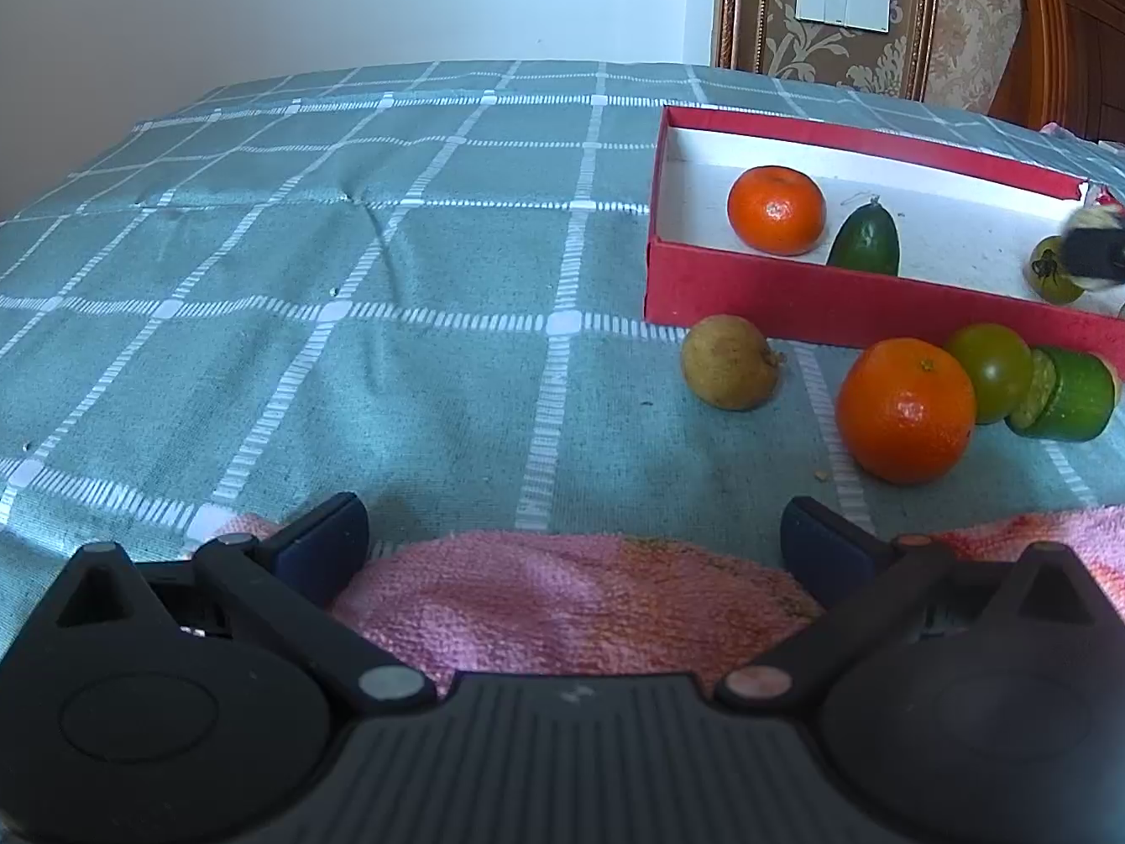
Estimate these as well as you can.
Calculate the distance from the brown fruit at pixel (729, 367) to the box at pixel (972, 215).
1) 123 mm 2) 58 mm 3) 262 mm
3
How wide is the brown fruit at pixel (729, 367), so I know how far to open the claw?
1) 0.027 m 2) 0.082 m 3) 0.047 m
1
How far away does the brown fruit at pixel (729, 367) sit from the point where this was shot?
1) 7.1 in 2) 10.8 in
1
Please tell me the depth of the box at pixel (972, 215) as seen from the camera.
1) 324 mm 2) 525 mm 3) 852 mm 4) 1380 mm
1
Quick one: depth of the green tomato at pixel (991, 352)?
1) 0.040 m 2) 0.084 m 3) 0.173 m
3
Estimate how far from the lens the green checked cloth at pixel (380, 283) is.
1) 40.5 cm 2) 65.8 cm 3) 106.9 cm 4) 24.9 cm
4
